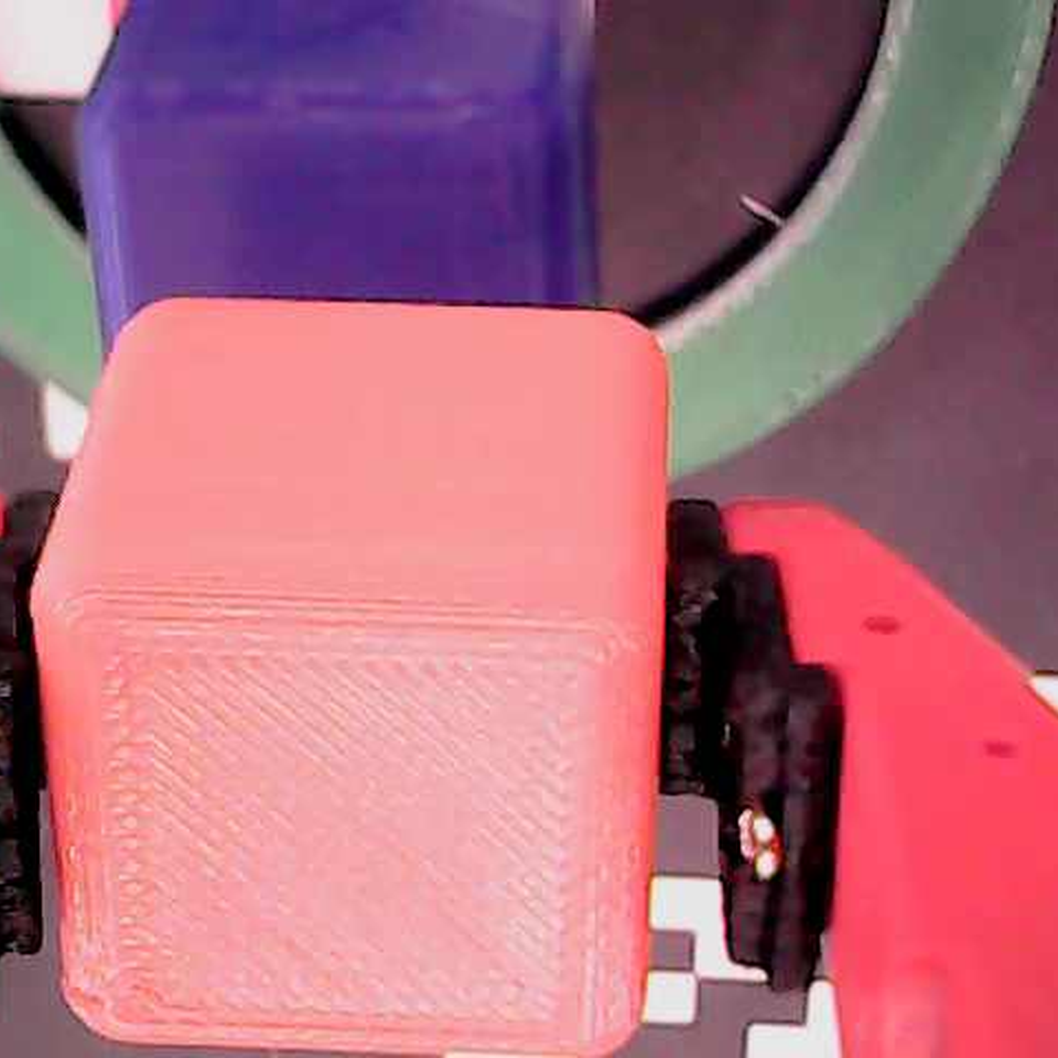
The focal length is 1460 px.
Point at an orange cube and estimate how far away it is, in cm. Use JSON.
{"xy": [351, 589], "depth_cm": 10.3}
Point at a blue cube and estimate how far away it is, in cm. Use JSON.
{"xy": [283, 148], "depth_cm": 13.8}
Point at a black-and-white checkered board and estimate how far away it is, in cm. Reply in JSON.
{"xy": [1006, 446], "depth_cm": 25.5}
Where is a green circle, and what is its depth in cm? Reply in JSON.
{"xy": [845, 274], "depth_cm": 23.3}
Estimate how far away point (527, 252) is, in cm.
14.2
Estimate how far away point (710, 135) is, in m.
0.232
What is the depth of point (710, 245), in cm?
23.9
